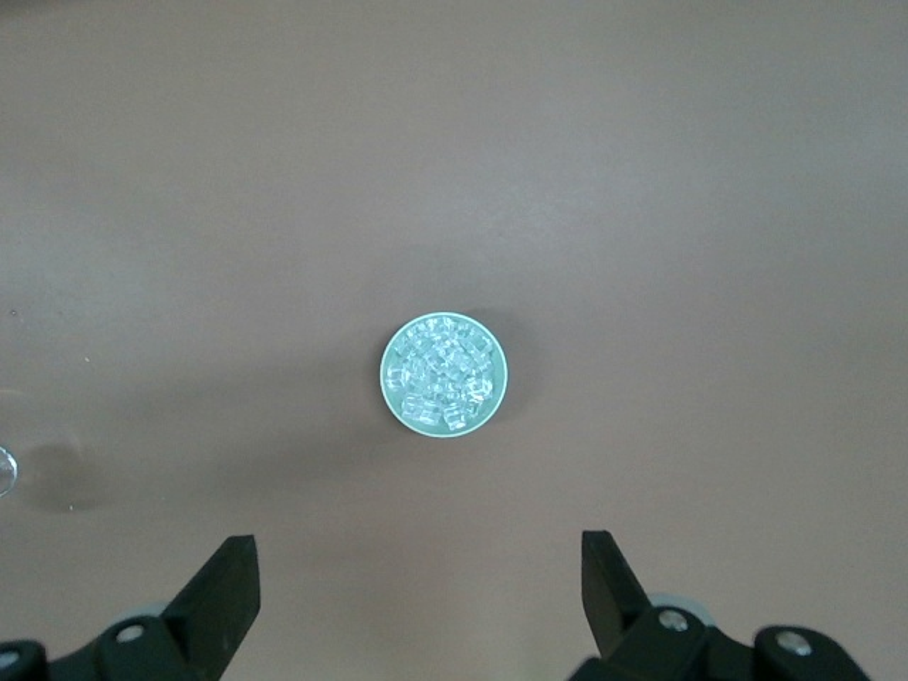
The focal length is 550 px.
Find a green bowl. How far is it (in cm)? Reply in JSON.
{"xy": [500, 365], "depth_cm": 59.5}
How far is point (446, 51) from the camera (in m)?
0.59
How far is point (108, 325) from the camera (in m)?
0.62
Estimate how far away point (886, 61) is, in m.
0.60
